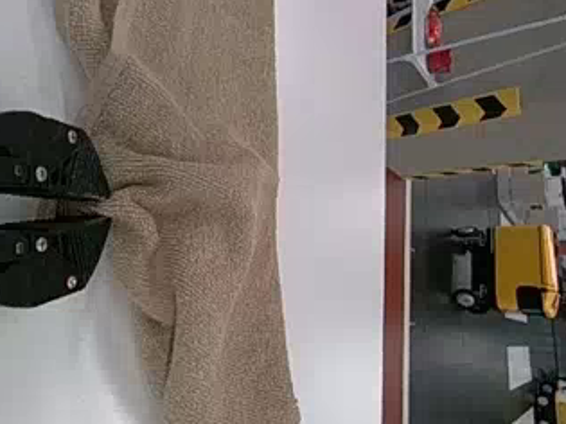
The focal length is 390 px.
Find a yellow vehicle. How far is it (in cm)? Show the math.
Location: (525, 263)
Edges: (504, 227), (507, 312)
Apparent size = sqrt((507 - 504)**2 + (312 - 227)**2) = 85 px
True size ~ 71.9 cm
Depth = focal length * true size / apparent size = 390 * 71.9 / 85 = 329.9 cm
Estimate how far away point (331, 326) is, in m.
0.38
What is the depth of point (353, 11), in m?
0.48
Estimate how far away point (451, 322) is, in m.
3.48
